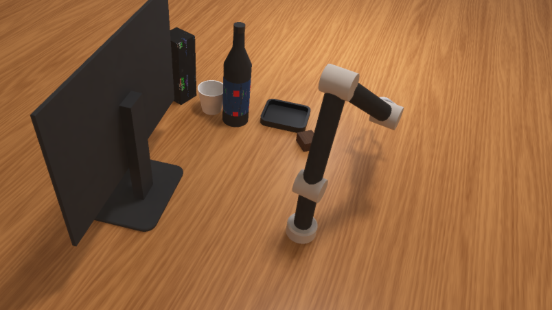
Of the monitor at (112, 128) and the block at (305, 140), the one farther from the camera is the block.
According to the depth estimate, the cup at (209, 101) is 1.340 meters from the camera.
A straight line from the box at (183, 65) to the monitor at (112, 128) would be 0.459 meters long.
